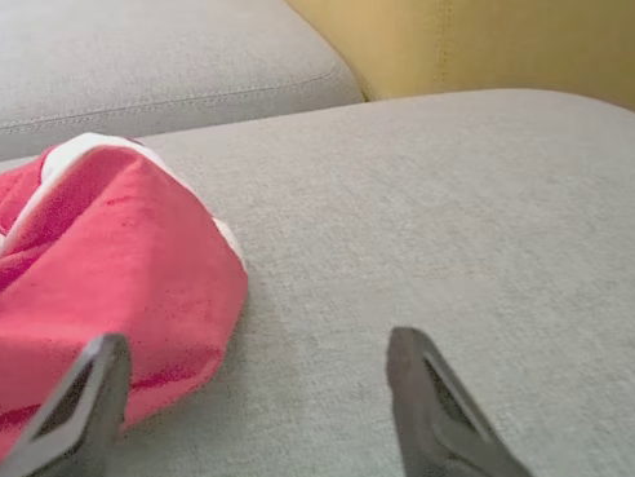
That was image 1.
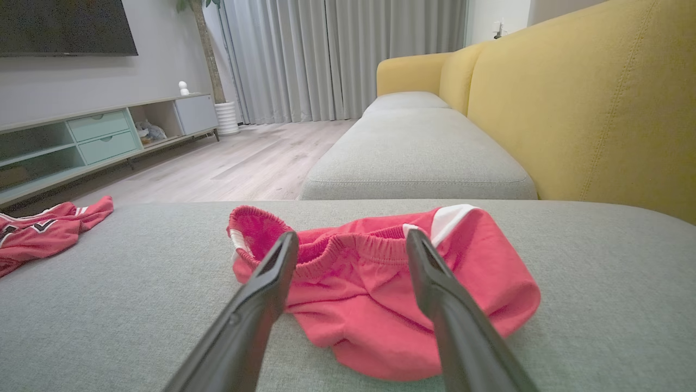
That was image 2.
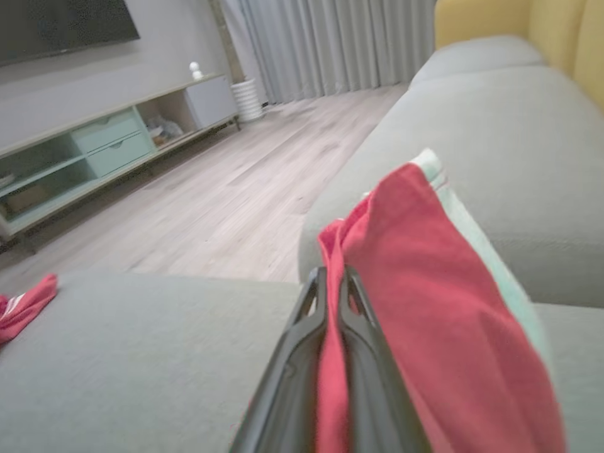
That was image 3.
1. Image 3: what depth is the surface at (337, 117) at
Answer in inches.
~100.5 inches.
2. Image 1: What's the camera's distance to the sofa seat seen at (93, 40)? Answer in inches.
~27.3 inches.
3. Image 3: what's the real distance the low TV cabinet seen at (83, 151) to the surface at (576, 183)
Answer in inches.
~88.7 inches.
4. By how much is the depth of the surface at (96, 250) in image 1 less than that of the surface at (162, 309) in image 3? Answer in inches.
7.0 inches.
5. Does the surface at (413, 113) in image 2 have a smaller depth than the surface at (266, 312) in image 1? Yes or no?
No.
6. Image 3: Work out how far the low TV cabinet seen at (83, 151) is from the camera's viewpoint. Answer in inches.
~75.1 inches.
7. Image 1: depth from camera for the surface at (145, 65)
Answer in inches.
~25.4 inches.
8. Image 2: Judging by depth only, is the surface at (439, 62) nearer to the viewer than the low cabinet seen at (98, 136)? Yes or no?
No.
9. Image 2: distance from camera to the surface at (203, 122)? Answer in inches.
~105.0 inches.
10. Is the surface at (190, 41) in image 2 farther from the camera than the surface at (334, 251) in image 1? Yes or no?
Yes.
